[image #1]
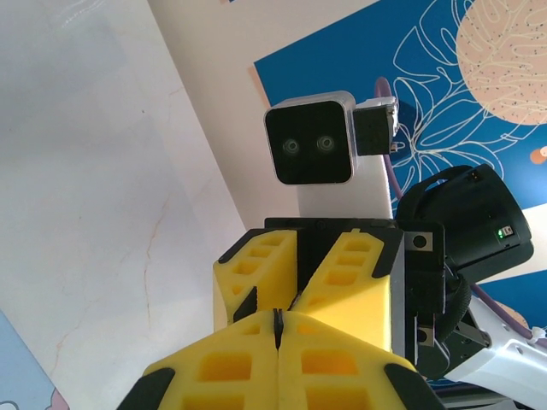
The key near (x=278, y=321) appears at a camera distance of 8.3 cm.
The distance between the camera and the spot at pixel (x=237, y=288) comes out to 12.1 cm.
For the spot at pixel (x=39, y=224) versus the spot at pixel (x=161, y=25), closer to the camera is the spot at pixel (x=39, y=224).
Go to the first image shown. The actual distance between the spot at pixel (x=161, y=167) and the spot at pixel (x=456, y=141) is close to 49.1 cm.
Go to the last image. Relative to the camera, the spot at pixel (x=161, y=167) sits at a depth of 47.4 cm.
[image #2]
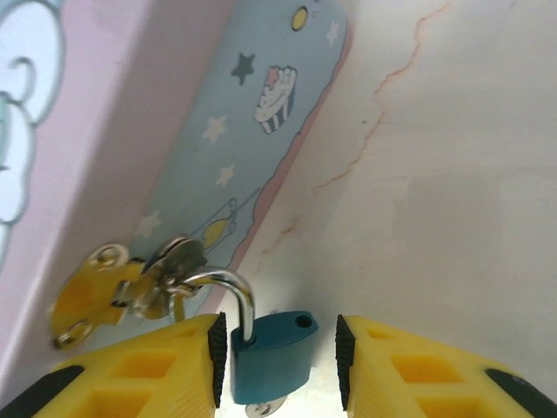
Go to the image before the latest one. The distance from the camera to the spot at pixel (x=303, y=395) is 5.4 cm.
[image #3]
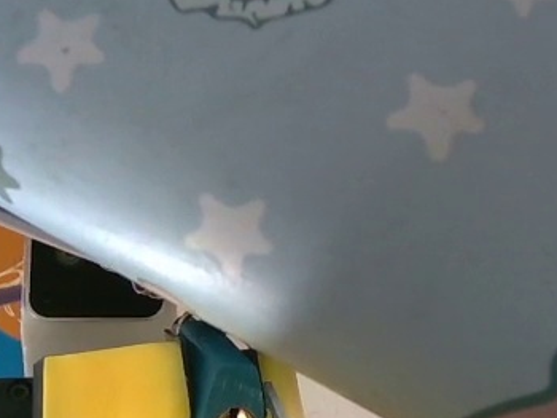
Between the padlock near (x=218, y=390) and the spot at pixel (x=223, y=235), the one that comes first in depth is the spot at pixel (x=223, y=235).
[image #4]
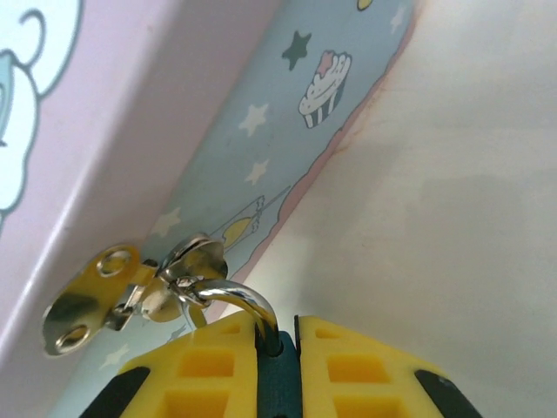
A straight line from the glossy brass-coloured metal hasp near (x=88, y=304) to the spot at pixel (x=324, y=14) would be 6.6 cm long.
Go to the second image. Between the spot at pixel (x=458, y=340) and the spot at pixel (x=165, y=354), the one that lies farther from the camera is the spot at pixel (x=458, y=340).
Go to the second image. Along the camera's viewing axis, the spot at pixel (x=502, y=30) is 9.0 cm out.
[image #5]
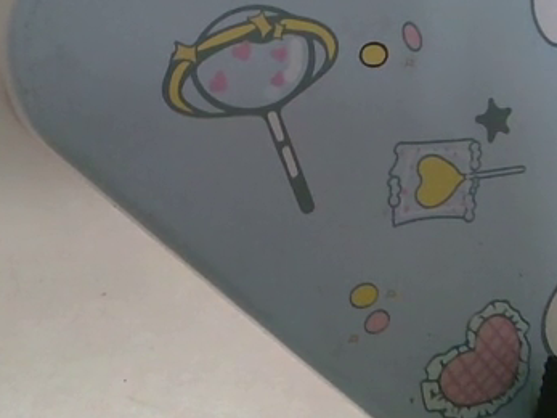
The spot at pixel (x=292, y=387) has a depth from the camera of 16.9 cm.
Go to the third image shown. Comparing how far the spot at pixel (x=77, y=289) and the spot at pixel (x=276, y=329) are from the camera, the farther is the spot at pixel (x=77, y=289).
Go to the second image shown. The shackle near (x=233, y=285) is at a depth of 8.8 cm.
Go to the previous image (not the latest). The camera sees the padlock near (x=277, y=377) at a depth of 6.9 cm.
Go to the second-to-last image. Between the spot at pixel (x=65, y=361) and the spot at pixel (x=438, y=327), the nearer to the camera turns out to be the spot at pixel (x=65, y=361).
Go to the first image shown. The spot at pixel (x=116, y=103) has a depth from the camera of 42.8 cm.
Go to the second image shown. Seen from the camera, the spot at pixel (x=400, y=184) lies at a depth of 10.0 cm.
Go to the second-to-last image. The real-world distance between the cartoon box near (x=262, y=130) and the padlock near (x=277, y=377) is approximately 5.0 cm.
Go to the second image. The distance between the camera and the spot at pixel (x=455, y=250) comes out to 9.4 cm.
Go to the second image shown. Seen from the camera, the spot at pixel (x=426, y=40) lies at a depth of 9.7 cm.
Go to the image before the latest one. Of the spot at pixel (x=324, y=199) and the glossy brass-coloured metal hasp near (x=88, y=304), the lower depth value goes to the glossy brass-coloured metal hasp near (x=88, y=304).
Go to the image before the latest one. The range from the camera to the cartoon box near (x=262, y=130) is 6.7 cm.
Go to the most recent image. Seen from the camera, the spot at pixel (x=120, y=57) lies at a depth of 7.5 cm.
